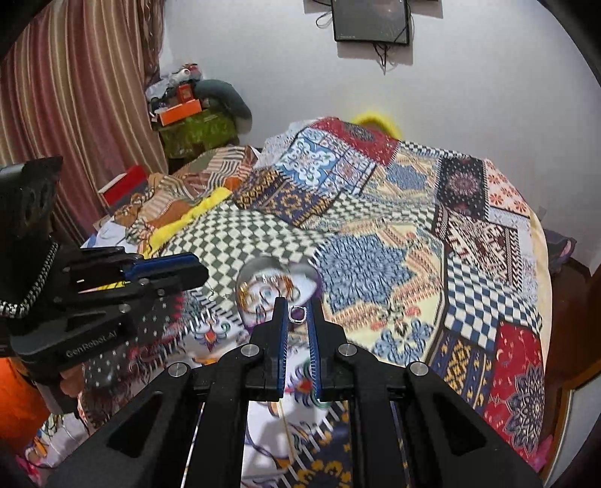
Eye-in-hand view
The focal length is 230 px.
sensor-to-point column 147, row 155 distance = 1.439 m.
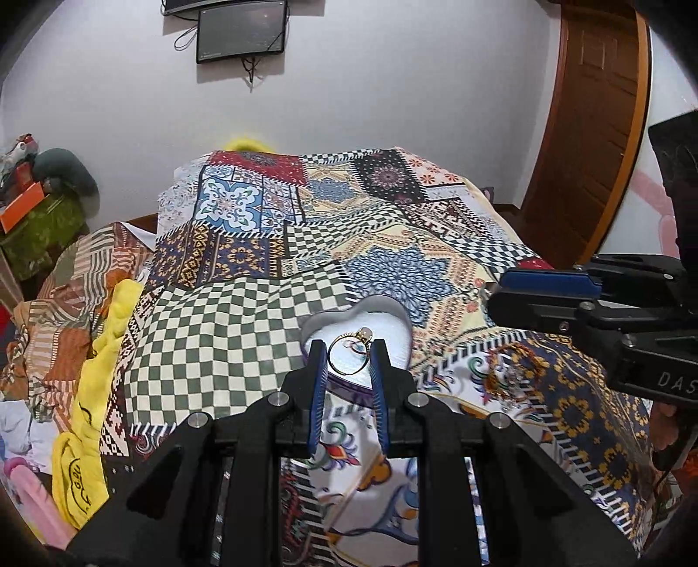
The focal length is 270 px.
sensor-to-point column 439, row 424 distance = 0.066 m.
